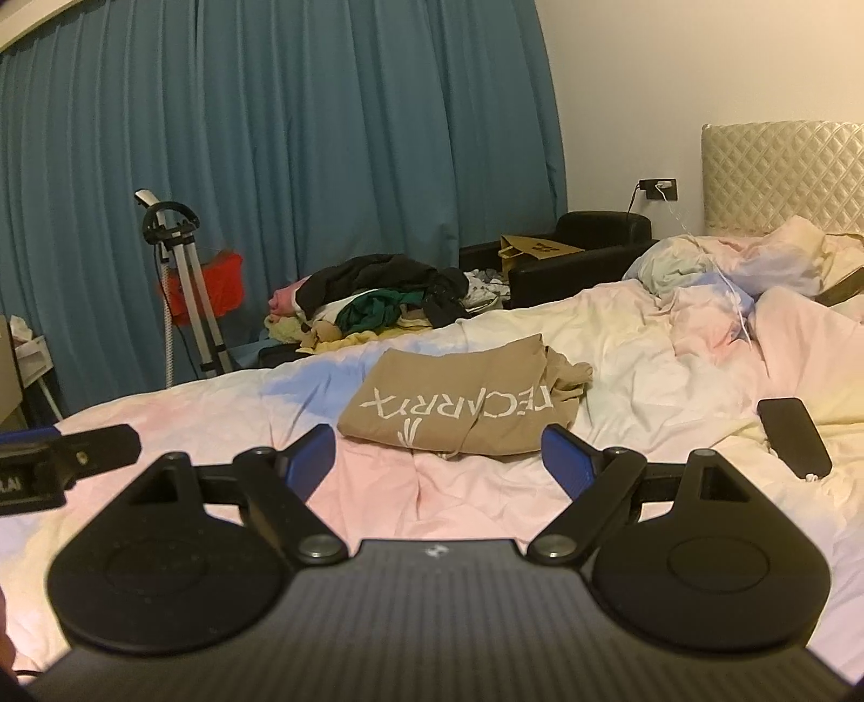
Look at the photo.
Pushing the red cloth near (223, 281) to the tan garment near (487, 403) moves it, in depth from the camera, closer
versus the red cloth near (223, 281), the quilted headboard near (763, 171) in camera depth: closer
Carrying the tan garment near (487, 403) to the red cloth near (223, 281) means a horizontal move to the left in the frame.
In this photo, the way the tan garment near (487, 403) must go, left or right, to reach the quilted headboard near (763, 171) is right.
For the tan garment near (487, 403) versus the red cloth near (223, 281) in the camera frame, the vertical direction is down.
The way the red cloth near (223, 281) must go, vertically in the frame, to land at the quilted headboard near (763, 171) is up.
